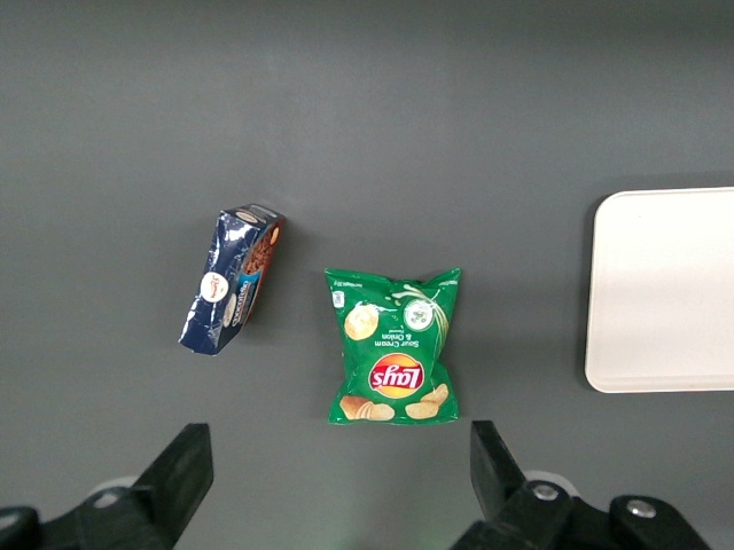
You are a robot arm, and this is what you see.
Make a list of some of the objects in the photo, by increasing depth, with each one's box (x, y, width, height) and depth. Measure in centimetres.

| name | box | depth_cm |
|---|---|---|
| dark blue snack box | [179, 204, 107, 151] | 44.7 |
| green chip bag | [325, 268, 136, 157] | 51.5 |
| white tray | [586, 187, 148, 206] | 56.5 |

